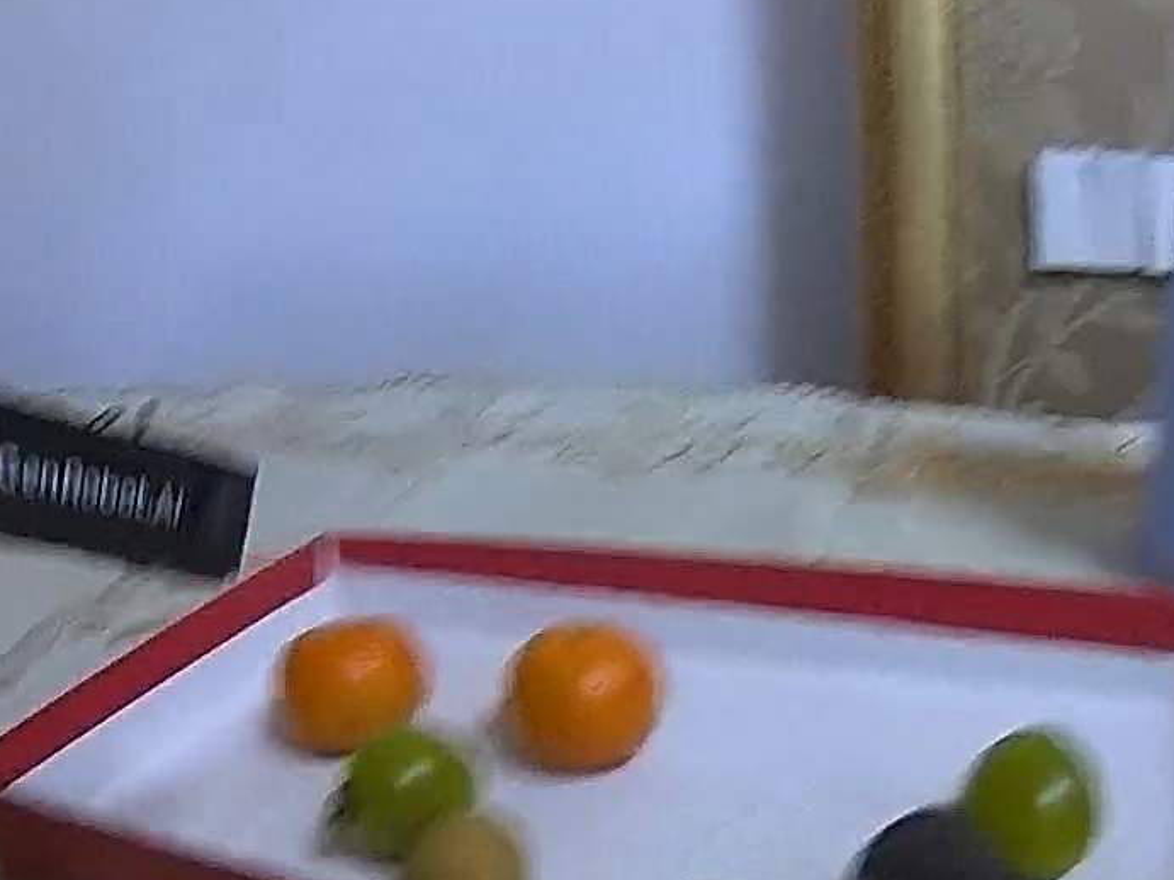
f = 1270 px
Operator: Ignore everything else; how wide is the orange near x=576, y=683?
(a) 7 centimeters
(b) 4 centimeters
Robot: (b)
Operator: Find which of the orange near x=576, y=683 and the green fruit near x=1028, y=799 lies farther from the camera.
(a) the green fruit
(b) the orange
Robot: (b)
